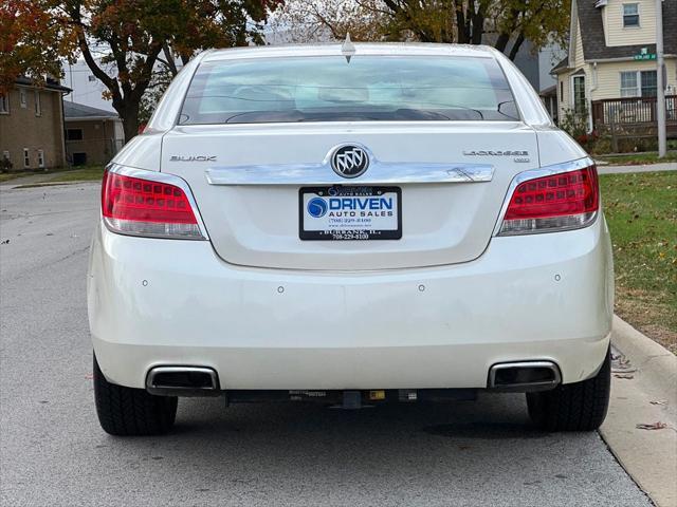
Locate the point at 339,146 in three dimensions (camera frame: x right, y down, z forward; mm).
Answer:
(2, -390, 4188)

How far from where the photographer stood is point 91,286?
14.9 feet

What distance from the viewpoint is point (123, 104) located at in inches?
1918

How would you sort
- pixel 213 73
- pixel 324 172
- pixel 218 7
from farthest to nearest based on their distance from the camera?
pixel 218 7
pixel 213 73
pixel 324 172

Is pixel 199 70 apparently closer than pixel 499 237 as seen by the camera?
No

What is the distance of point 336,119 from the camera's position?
15.0 ft

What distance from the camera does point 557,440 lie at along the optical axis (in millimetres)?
5070

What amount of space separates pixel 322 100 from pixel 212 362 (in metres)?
1.30

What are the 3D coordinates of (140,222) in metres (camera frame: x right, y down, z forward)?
(-0.73, -0.11, 4.25)

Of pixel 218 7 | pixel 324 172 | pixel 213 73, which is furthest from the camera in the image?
pixel 218 7

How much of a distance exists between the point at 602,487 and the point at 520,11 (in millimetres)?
39662

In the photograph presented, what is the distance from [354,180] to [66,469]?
179 cm

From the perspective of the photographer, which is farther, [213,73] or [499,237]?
[213,73]

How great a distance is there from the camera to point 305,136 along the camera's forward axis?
13.9 feet

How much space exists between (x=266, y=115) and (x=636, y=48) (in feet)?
150

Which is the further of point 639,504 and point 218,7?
point 218,7

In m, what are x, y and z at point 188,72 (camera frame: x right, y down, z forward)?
(-0.68, -0.83, 5.27)

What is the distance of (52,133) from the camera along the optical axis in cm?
6244

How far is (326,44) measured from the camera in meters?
5.72

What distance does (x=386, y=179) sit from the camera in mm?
4141

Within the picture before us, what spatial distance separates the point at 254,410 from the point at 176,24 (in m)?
38.7

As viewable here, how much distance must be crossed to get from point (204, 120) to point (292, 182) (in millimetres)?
730

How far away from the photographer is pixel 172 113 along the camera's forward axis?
4.80 m
